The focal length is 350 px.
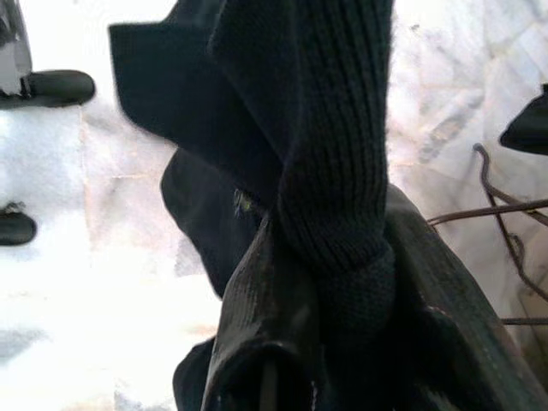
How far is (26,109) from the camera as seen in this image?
0.670m

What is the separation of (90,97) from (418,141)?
88.4 centimetres

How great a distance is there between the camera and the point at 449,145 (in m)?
1.098

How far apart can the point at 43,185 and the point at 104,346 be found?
0.375m

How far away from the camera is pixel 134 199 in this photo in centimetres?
75.9

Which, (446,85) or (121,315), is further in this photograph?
(446,85)

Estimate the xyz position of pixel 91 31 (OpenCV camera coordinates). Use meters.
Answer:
(-0.376, -0.350, 0.709)

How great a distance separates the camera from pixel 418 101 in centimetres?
103.5

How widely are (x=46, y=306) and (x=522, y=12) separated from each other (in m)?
1.631

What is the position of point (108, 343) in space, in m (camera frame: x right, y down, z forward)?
(-0.371, 0.320, 0.773)

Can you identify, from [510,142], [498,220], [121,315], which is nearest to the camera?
[510,142]

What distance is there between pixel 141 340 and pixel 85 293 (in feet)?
0.554

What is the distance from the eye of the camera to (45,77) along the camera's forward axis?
2.179 feet

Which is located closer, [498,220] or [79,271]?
[79,271]

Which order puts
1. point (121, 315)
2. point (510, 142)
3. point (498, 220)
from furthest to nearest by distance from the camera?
1. point (498, 220)
2. point (121, 315)
3. point (510, 142)

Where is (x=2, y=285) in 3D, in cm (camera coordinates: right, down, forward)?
(-53.8, 16.7, 68.4)

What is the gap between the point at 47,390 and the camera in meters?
0.738

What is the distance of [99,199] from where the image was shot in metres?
0.732

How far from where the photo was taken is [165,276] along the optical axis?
80.4cm

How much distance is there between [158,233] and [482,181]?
890mm

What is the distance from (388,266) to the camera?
6.0cm

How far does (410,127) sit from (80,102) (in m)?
0.869

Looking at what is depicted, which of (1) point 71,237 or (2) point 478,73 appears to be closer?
(1) point 71,237
